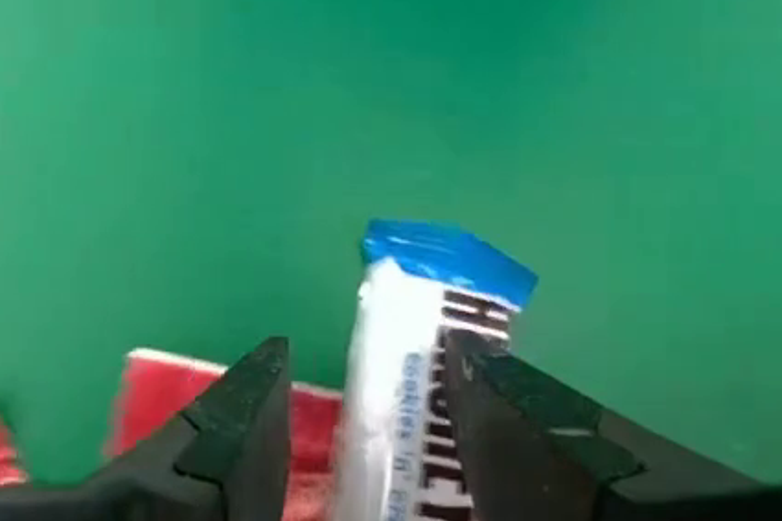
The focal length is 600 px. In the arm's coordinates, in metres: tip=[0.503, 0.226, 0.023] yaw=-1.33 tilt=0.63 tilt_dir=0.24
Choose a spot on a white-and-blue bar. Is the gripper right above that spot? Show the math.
White-and-blue bar: pixel (414, 398)
Going straight down, the gripper lands at: (364, 373)
Error right in the picture ≈ 0.009 m
Error up in the picture ≈ -0.005 m
Picture right, in the arm's axes = (cos(yaw), sin(yaw)) = (cos(-1.33), sin(-1.33)) = (0.238, -0.971)
Picture up, in the arm's axes = (-sin(yaw), cos(yaw)) = (0.971, 0.238)
Move = error right * picture right + error up * picture up = 0.009 * (0.238, -0.971) + (-0.005) * (0.971, 0.238) = (-0.003, -0.010) m
New position = tip + move = (0.503, 0.226) + (-0.003, -0.010) = (0.500, 0.216) m
Length of the move = sqrt((-0.003)^2 + (-0.010)^2) = 0.010 m
Lined up (within 0.02 m)? 0.010 < 0.02, so yes
